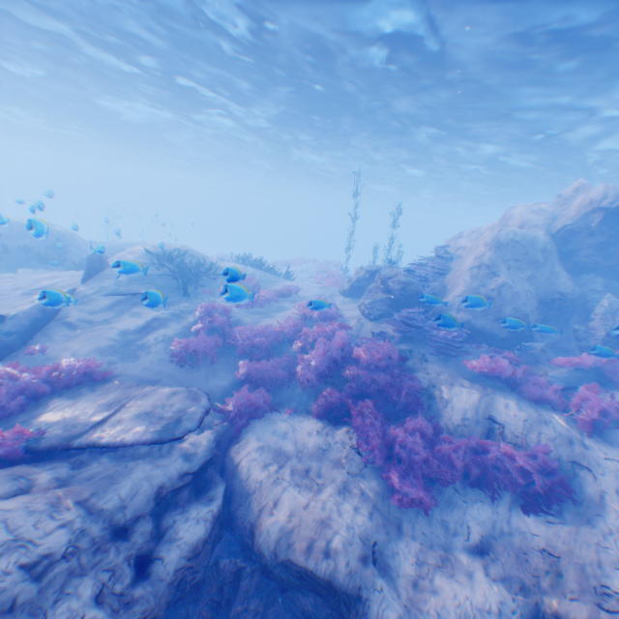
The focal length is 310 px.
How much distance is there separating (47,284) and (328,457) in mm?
12185

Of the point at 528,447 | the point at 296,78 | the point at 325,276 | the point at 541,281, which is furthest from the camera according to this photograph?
the point at 325,276

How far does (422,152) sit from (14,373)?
27516 millimetres

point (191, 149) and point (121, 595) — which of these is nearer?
point (121, 595)

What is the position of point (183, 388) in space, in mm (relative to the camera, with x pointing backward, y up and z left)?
(-7180, -1829, 2928)

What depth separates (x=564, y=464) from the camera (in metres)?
7.07

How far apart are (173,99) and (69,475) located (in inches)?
973

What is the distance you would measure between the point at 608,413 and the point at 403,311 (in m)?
5.77

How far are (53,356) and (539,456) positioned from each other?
41.6 feet

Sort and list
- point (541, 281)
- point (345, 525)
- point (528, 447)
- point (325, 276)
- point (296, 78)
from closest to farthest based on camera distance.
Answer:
point (345, 525) < point (528, 447) < point (541, 281) < point (296, 78) < point (325, 276)

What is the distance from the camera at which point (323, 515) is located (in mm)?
6129

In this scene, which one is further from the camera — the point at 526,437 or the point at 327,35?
the point at 327,35

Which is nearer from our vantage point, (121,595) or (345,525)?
(121,595)

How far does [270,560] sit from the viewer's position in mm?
5656

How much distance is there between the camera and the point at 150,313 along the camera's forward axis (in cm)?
1115

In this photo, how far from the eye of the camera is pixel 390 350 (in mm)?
9648

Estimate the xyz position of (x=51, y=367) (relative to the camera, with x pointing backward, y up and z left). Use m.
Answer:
(-7.96, -1.48, 6.63)

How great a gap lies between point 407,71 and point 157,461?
17.8 metres

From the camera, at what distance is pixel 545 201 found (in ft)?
113

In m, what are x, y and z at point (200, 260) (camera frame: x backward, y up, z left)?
(-15.73, 2.48, 5.53)

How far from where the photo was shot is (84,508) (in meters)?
5.05

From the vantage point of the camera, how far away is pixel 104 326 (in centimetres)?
1019

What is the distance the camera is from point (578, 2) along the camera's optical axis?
9.30m
